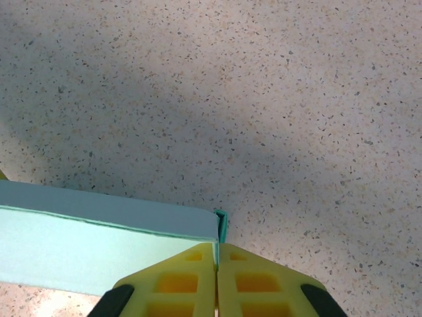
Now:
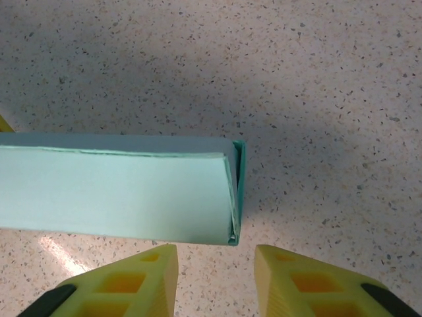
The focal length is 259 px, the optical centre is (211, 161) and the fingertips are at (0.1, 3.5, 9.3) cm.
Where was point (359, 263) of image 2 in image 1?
[335, 271]
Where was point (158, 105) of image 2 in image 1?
[155, 119]
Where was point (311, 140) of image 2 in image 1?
[296, 159]
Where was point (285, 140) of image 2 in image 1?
[272, 158]
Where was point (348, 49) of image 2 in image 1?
[330, 78]
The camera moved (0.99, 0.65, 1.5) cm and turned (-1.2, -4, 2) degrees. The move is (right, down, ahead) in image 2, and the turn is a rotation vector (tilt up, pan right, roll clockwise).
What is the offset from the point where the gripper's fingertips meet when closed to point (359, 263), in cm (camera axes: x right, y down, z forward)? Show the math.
In image 1: (335, 271)
Lens distortion: small
Corrected for the turn = (335, 271) rotated by (1.2, 4, -2) degrees = (361, 264)
Disparity in x = 361 − 359 = 2 px, too small to triangulate
Depth ≈ 18.1 cm
Right of the camera = (x − centre x) × depth / focal length = (359 − 211) × 18.1 / 259 = 10.3 cm
Down from the camera = (y − centre y) × depth / focal length = (263 − 161) × 18.1 / 259 = 7.1 cm
From the fingertips = (right, down, depth) − fingertips = (10.3, 7.1, 18.1) − (0.1, 3.5, 9.3) = (10.2, 3.6, 8.8) cm
Between the fingers? no
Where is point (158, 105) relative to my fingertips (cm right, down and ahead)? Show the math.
In image 1: (155, 119)
Lens distortion: small
Corrected for the turn = (155, 119) rotated by (1.2, 4, -2) degrees = (172, 116)
Disparity in x = 172 − 158 = 14 px
Pixels from centre = 172 − 211 = -39 px
Depth = (focal length × move right − pixels from centre × move ahead) / disparity = (259 × 0.99 − (-39) × 1.5) / 14 = (256.41 − (-58.5)) / 14 = 314.91 / 14 = 22.5 cm
Right of the camera = (x − centre x) × depth / focal length = (158 − 211) × 22.5 / 259 = -4.6 cm
Down from the camera = (y − centre y) × depth / focal length = (105 − 161) × 22.5 / 259 = -4.9 cm
From the fingertips = (right, down, depth) − fingertips = (-4.6, -4.9, 22.5) − (0.1, 3.5, 9.3) = (-4.7, -8.4, 13.2) cm
Between the fingers? no
